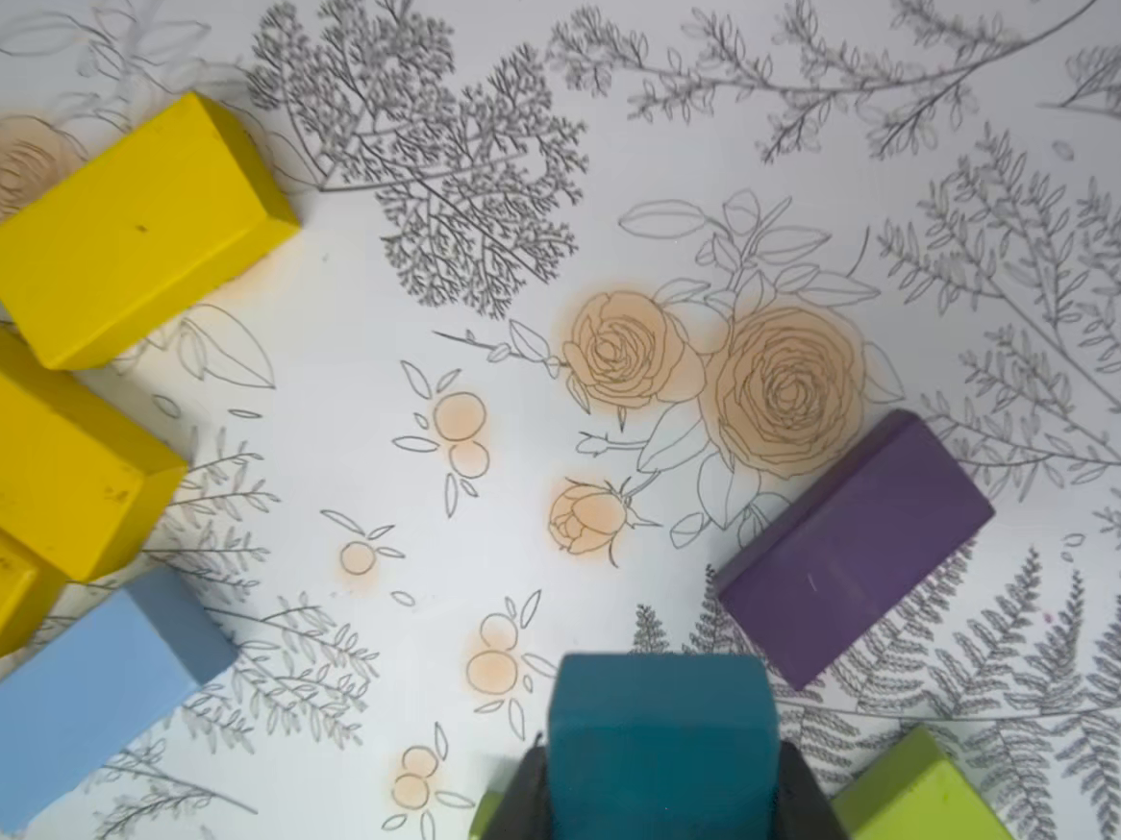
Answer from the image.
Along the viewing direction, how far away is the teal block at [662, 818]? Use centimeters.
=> 8.1cm
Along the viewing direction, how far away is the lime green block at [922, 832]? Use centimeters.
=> 15.2cm
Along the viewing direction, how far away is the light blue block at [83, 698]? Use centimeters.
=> 14.9cm
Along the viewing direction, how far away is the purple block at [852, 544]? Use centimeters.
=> 14.7cm
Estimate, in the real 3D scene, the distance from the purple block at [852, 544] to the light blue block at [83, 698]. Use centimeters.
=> 18.0cm
